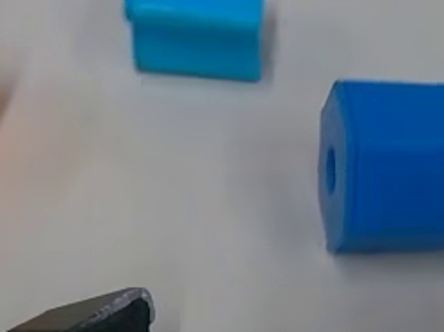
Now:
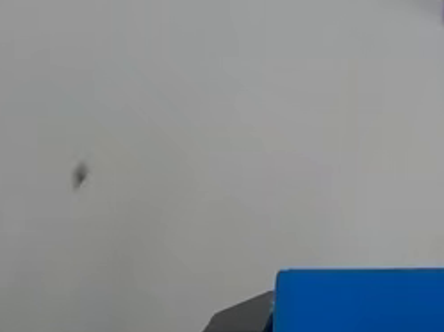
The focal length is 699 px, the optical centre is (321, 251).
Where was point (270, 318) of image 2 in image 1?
on the gripper
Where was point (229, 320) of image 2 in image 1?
on the gripper
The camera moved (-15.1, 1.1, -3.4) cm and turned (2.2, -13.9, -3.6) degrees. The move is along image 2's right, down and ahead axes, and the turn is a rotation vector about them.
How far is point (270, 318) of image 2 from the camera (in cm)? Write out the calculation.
In image 1: it moves with the camera, so can't triangulate
Depth by eye ≈ 7.8 cm
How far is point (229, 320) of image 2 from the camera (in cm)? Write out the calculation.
In image 1: it moves with the camera, so can't triangulate
Depth by eye ≈ 7.8 cm
